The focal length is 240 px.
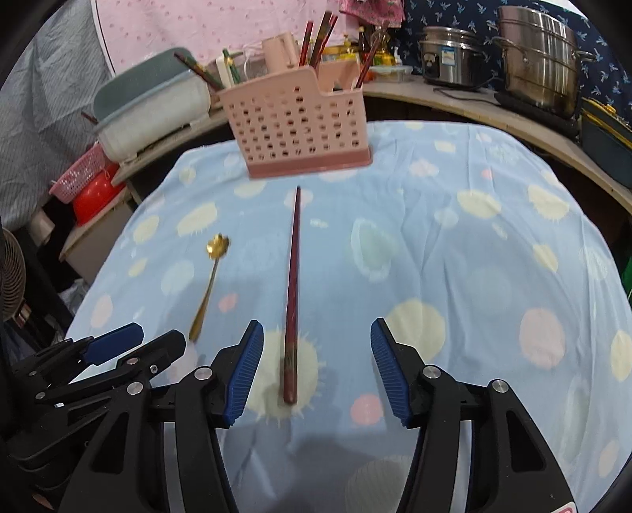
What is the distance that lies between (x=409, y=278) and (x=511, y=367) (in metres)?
0.103

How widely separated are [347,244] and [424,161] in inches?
7.14

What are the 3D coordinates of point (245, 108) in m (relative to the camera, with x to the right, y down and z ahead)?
(-0.093, -0.202, 0.260)

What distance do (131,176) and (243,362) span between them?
2.379ft

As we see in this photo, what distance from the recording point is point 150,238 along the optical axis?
292 mm

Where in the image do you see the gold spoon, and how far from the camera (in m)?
(210,279), 0.219 m

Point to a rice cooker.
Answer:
(454, 59)

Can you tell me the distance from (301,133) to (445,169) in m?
0.189

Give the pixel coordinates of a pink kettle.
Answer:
(281,49)

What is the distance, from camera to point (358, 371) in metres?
0.140

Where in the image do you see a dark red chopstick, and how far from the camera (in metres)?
(292, 287), 0.191 metres

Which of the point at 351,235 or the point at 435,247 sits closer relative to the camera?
the point at 435,247

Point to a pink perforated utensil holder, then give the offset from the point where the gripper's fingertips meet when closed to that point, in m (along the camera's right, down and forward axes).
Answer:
(300, 126), offset (-0.022, -0.210, 0.142)

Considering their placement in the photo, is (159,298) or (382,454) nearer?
(382,454)

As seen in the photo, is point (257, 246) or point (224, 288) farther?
point (257, 246)

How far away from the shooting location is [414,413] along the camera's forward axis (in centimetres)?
6.1

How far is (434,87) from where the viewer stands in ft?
2.073

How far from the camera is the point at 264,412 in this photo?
13.1cm

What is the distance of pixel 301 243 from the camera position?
0.224 metres

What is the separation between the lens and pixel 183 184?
0.388 meters

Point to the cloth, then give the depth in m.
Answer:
(473, 257), 0.173 m

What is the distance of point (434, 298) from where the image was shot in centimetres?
16.0

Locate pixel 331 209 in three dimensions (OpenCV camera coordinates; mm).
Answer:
(14, -58, 250)
